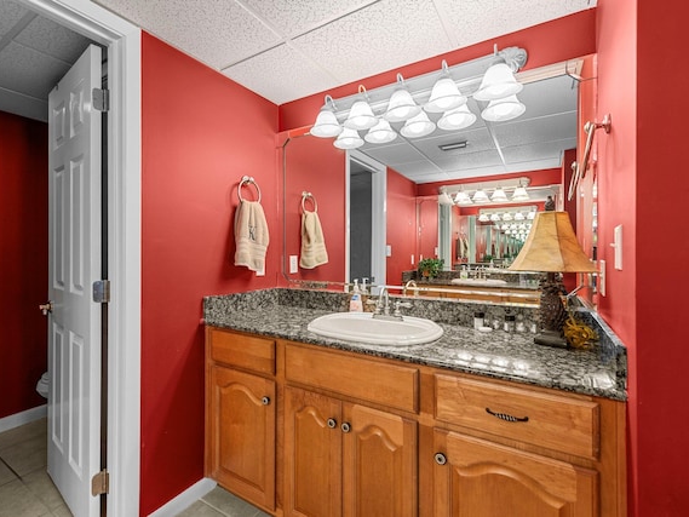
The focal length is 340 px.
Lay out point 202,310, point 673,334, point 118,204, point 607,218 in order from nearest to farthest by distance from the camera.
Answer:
point 673,334 → point 607,218 → point 118,204 → point 202,310

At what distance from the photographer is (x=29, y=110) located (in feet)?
7.08

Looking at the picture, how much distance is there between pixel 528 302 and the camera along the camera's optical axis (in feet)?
5.02

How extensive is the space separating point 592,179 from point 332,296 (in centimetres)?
131

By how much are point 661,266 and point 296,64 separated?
65.4 inches

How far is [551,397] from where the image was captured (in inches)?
37.0

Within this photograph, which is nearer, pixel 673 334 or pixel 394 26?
pixel 673 334

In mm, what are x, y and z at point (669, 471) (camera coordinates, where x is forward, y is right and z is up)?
(765, 696, -458)

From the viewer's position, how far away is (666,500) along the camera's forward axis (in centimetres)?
77

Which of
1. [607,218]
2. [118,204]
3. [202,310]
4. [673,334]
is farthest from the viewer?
[202,310]

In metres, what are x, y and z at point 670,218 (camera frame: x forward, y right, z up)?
(0.76, 0.69, 0.09)

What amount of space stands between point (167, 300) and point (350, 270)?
97 cm

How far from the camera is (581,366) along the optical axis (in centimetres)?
103

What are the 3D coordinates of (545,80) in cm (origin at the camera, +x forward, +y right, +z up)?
(147, 84, 75)

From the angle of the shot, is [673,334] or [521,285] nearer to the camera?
[673,334]

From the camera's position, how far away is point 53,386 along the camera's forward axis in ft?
5.67

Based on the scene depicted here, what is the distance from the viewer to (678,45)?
2.49 feet

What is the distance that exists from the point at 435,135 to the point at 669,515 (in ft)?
5.07

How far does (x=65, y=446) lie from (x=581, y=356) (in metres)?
2.20

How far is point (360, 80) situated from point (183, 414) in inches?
76.5

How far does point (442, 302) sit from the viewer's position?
167cm

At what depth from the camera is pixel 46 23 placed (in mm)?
1368

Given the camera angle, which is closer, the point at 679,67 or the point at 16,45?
the point at 679,67
